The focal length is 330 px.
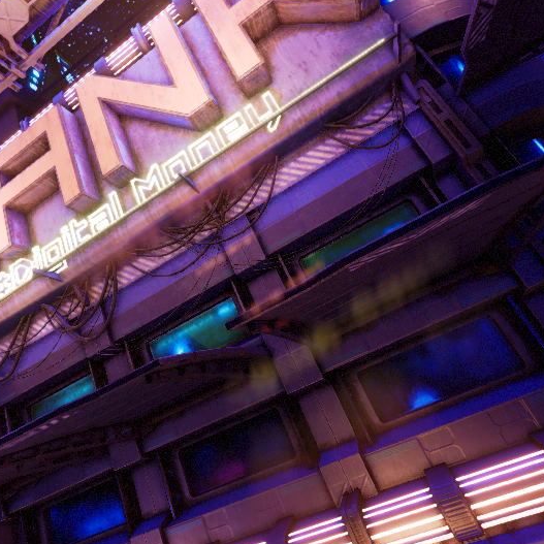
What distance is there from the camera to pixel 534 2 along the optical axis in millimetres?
5703

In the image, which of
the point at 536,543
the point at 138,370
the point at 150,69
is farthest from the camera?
the point at 150,69

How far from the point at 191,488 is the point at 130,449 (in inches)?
72.0

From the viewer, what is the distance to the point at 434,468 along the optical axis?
6252mm

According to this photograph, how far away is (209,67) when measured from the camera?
843 cm

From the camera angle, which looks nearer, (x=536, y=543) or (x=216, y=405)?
(x=536, y=543)

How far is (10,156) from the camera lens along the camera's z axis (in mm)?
9296

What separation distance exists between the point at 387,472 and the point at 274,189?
21.2 ft

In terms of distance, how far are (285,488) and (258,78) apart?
29.4 ft

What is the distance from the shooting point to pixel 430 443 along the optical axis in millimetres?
6432

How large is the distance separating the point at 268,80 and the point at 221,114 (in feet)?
4.37

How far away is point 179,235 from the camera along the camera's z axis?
869 centimetres

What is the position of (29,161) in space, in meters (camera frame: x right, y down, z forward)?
(-7.40, -3.36, 9.55)

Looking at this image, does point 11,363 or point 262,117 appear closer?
point 262,117

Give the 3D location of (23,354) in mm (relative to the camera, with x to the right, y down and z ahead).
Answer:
(-7897, 2612, 9973)

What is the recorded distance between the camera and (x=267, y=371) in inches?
290

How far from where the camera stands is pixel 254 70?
7.21 m

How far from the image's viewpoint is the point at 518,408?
616cm

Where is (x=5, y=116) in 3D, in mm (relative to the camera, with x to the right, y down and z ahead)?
(-13391, -7827, 15647)

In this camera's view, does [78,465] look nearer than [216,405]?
No

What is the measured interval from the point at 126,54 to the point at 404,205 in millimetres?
9444

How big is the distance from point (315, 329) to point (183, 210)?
438cm

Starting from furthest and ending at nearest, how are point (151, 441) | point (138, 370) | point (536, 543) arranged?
1. point (151, 441)
2. point (536, 543)
3. point (138, 370)
